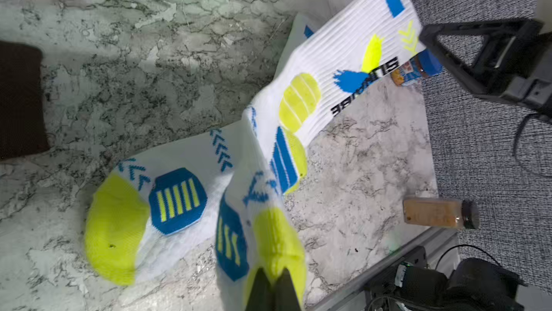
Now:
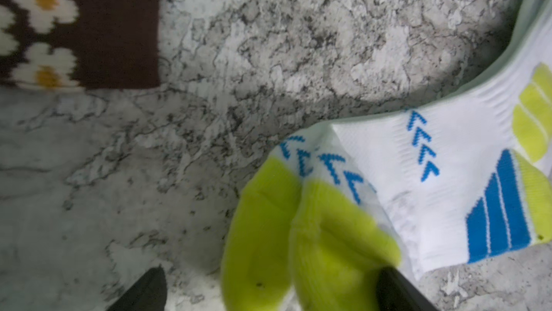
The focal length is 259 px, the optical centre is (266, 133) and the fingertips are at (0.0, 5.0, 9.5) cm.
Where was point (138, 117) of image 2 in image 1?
[37, 170]
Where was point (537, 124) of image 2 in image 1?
[292, 111]
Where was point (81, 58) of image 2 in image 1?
out of view
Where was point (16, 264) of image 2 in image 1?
out of view
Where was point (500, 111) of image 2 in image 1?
[271, 108]
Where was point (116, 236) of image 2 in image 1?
[32, 245]
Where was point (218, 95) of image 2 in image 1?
[91, 147]
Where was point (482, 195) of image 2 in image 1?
[271, 157]
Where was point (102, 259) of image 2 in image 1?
[24, 262]
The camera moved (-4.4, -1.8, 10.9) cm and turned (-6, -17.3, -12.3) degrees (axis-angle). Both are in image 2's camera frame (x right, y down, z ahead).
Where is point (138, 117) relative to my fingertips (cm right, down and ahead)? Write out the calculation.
Same point in image 1: (37, 170)
Lens distortion: small
With the camera's turn undone = (37, 170) rotated by (6, 17.3, 12.3) degrees = (150, 105)
Disparity in x = 150 - 138 = 12 px
Pixels from centre = 150 - 266 = -116 px
Depth = (focal length × move right - pixels from centre × move ahead) / disparity = (259 × (-4.4) - (-116) × 10.9) / 12 = (-1139.6 - (-1264.4)) / 12 = 124.8 / 12 = 10.4 cm
Right of the camera = (x - centre x) × depth / focal length = (138 - 266) × 10.4 / 259 = -5.1 cm
Down from the camera = (y - centre y) × depth / focal length = (117 - 133) × 10.4 / 259 = -0.6 cm
From the fingertips = (right, down, depth) - fingertips = (-5.1, -0.6, 10.4) - (0.0, 5.0, 9.5) = (-5.1, -5.6, 0.9) cm
Is that point where the fingertips would close? no
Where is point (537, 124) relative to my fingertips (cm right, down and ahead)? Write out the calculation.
Same point in image 1: (292, 111)
Lens distortion: small
With the camera's turn undone = (292, 111) rotated by (6, 17.3, 12.3) degrees = (384, 96)
Disparity in x = 384 - 537 = -153 px
Pixels from centre = 384 - 266 = 118 px
Depth = (focal length × move right - pixels from centre × move ahead) / disparity = (259 × (-4.4) - 118 × 10.9) / (-153) = (-1139.6 - 1286.2) / (-153) = -2425.8 / (-153) = 15.9 cm
Right of the camera = (x - centre x) × depth / focal length = (537 - 266) × 15.9 / 259 = 16.6 cm
Down from the camera = (y - centre y) × depth / focal length = (124 - 133) × 15.9 / 259 = -0.6 cm
From the fingertips = (right, down, depth) - fingertips = (16.6, -0.6, 15.9) - (0.0, 5.0, 9.5) = (16.6, -5.6, 6.4) cm
Is that point where the fingertips would close? no
